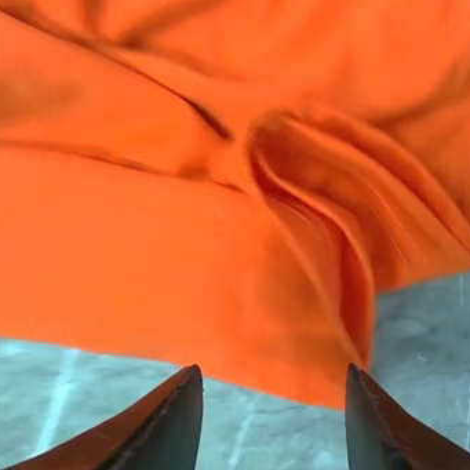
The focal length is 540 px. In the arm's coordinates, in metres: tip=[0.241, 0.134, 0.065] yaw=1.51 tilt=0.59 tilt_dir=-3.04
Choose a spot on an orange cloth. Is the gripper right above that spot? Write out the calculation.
Orange cloth: at (167, 172)
Where the gripper would land: (290, 331)
Offset right in the picture: about -0.040 m
Offset up in the picture: about 0.054 m
Picture right, in the arm's axes = (cos(yaw), sin(yaw)) = (cos(1.51), sin(1.51)) = (0.061, 0.998)
Picture up, in the arm's axes = (-sin(yaw), cos(yaw)) = (-0.998, 0.061)
Move = offset right * picture right + offset up * picture up = -0.040 * (0.061, 0.998) + 0.054 * (-0.998, 0.061) = (-0.056, -0.037) m
Target = tip + move = (0.241, 0.134) + (-0.056, -0.037) = (0.185, 0.097) m
Length of the move = sqrt((-0.056)^2 + (-0.037)^2) = 0.067 m
Lined up (within 0.02 m)? 0.067 >= 0.02, so no
